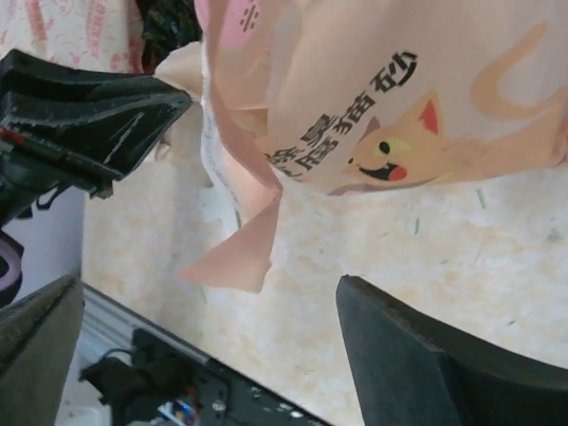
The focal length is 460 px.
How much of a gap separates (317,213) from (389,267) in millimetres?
95

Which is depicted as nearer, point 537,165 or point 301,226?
point 537,165

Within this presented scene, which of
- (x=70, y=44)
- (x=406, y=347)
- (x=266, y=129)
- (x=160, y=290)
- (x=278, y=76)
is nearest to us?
(x=406, y=347)

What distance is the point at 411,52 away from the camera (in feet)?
0.83

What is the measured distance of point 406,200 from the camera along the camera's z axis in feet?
1.50

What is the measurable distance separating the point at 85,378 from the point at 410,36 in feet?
1.71

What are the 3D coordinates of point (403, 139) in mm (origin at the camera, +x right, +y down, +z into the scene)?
(76, -48, 309)

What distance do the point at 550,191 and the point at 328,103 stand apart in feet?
0.80

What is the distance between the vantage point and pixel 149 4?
531 millimetres

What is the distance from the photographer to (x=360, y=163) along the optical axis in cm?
33.5

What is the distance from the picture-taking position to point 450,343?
93 millimetres

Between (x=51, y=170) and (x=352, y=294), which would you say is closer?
(x=352, y=294)

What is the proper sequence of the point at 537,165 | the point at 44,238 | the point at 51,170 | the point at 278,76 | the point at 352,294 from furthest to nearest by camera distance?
the point at 44,238, the point at 537,165, the point at 51,170, the point at 278,76, the point at 352,294

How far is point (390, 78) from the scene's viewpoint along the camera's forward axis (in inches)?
10.35

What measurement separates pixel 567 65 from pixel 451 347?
0.25 m

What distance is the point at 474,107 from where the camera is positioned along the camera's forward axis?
281 mm

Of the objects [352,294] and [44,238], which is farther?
[44,238]

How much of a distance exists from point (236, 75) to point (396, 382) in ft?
0.54

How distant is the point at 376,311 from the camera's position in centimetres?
11.7

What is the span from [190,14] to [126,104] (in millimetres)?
251

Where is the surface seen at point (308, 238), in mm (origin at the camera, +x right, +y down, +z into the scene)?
(25, 29, 520)

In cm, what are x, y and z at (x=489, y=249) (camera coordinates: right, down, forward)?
(17.7, 3.3, 42.3)

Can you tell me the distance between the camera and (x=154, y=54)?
1.786 ft
